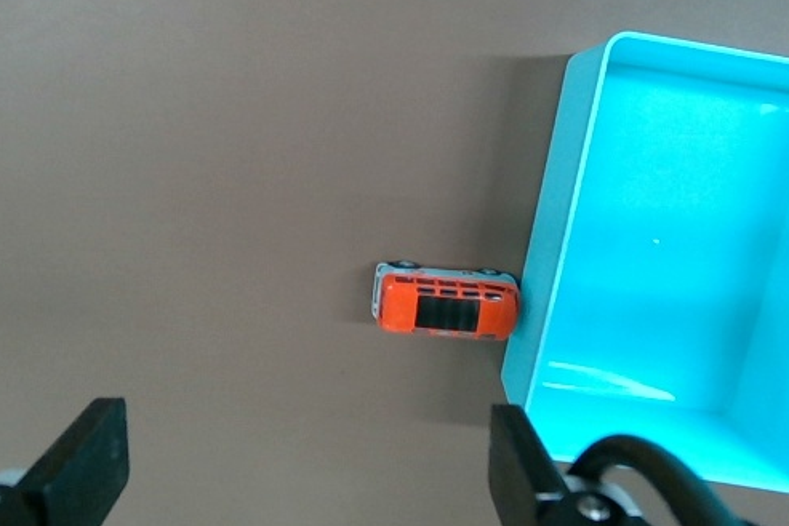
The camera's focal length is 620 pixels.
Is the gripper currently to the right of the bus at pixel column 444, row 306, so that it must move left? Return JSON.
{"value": false}
